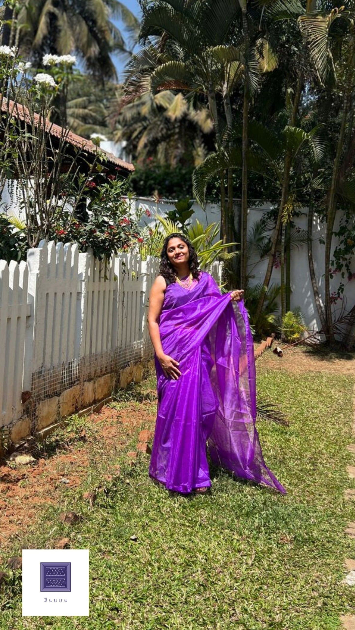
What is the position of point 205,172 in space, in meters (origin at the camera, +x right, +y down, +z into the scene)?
(0.47, -2.42, 9.96)

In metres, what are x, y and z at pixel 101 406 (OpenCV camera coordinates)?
(-0.71, 0.86, 5.50)

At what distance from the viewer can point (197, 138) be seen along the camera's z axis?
28.1m

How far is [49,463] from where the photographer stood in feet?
13.0

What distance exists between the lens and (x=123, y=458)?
4043 mm

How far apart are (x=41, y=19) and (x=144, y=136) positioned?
741cm

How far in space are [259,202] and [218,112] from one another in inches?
105

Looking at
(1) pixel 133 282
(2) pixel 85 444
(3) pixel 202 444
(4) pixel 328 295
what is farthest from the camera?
(4) pixel 328 295

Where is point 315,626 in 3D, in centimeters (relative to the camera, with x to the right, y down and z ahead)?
(58, 130, 245)

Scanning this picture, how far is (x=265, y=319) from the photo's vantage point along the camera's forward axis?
35.1ft

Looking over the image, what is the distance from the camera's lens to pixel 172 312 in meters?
3.84

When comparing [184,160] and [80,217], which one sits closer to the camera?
[80,217]

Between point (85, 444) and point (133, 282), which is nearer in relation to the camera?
point (85, 444)

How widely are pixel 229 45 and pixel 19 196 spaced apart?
6012 millimetres

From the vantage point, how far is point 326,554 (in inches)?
120

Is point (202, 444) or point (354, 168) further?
point (354, 168)

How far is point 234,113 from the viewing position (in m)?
12.1

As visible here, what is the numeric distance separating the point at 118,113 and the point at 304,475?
31188 mm

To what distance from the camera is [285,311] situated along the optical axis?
10945 millimetres

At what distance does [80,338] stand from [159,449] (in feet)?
5.40

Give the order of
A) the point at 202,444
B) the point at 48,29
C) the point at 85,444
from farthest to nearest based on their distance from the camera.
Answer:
1. the point at 48,29
2. the point at 85,444
3. the point at 202,444

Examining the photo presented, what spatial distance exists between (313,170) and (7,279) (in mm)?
7990

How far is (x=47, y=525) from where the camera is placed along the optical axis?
301cm
